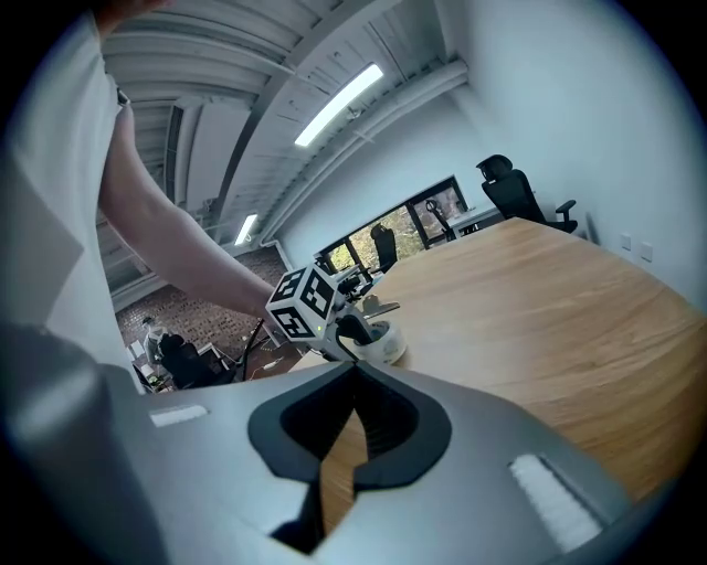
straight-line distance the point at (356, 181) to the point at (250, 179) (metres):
1.9
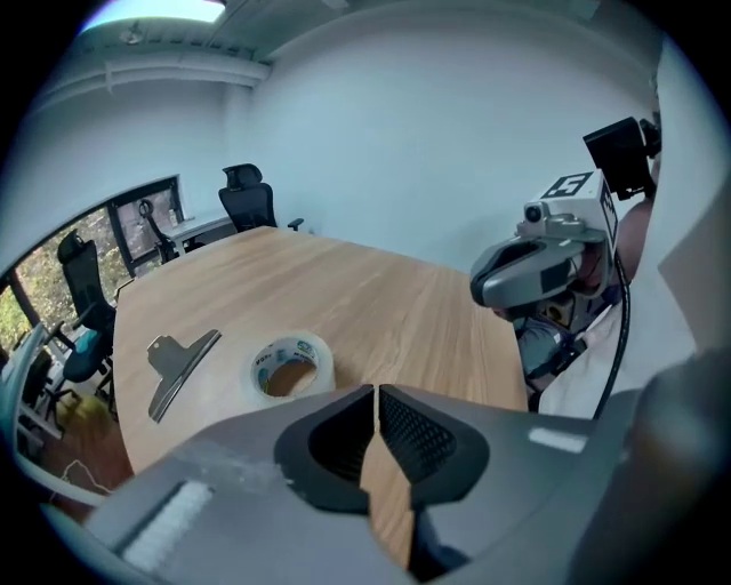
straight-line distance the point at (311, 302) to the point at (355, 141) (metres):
1.4
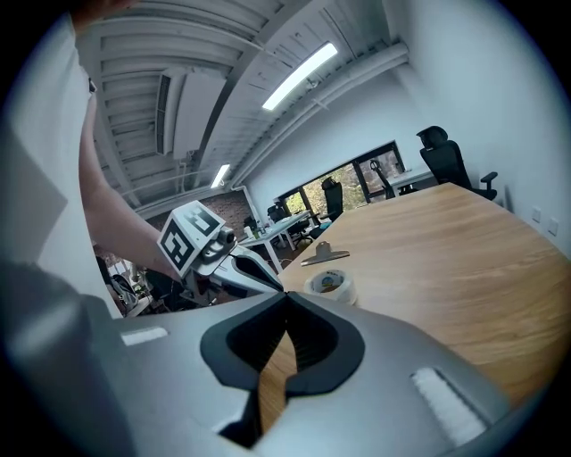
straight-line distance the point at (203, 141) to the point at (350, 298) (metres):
3.1
